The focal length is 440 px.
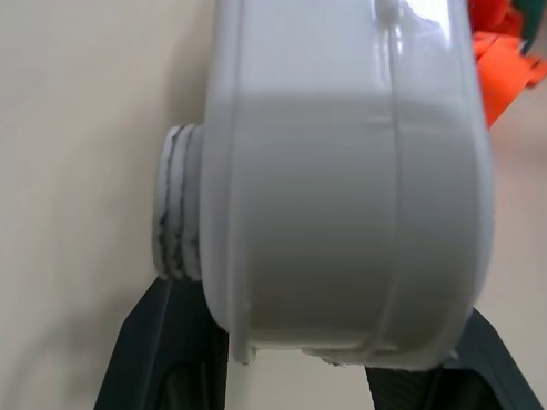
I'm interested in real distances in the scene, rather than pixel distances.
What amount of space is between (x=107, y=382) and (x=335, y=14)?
0.06 meters

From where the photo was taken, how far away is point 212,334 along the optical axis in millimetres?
66

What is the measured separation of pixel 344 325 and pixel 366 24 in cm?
4.0

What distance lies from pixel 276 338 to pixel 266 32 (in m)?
0.04

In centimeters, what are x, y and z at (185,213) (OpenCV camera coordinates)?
(-1.2, 0.1, 5.9)

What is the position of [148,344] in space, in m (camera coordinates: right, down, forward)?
(-0.018, 0.021, 0.064)

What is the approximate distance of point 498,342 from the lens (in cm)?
6.7

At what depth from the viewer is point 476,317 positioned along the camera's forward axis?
70 millimetres

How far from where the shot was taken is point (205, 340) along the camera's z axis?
0.07 m

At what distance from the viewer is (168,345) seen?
0.06 metres

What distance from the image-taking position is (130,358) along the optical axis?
62 mm

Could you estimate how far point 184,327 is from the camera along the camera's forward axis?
6.6 centimetres

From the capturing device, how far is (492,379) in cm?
6.2

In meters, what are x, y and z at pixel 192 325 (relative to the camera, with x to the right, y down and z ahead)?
(-0.012, 0.018, 0.066)

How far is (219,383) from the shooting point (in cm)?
7.0
